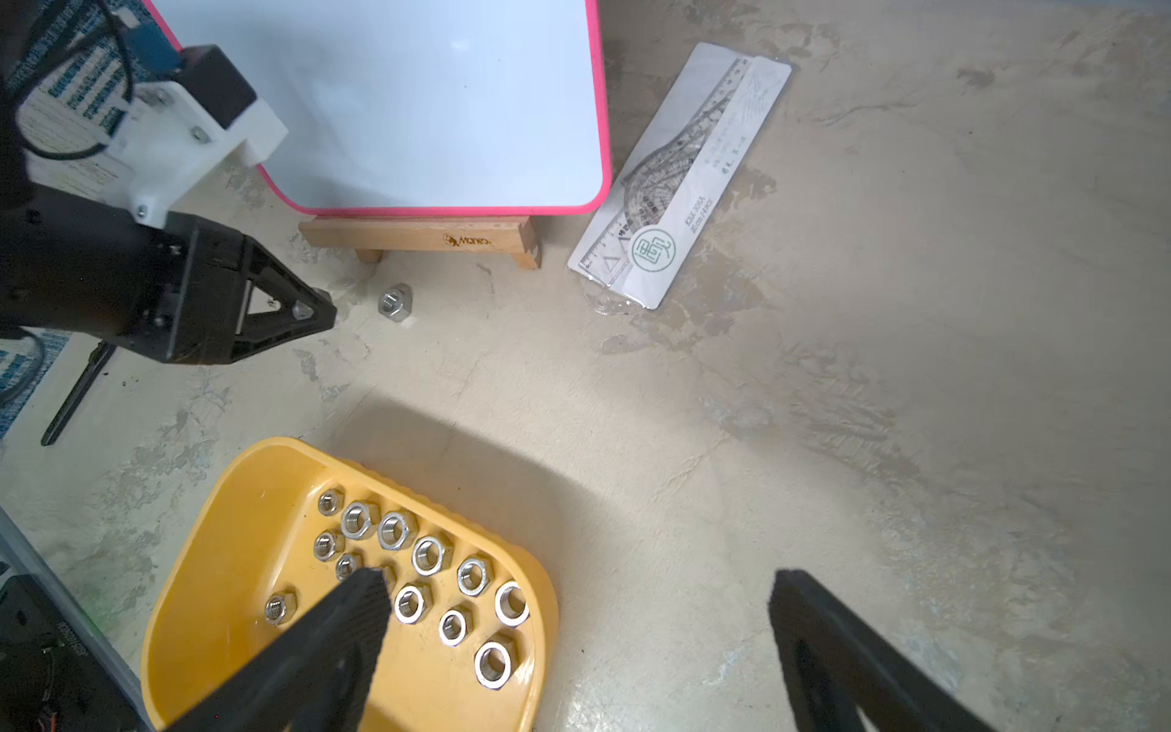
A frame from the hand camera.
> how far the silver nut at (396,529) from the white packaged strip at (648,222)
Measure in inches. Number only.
11.2
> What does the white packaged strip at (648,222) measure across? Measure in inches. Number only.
3.1
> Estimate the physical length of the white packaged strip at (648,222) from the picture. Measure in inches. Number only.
8.3
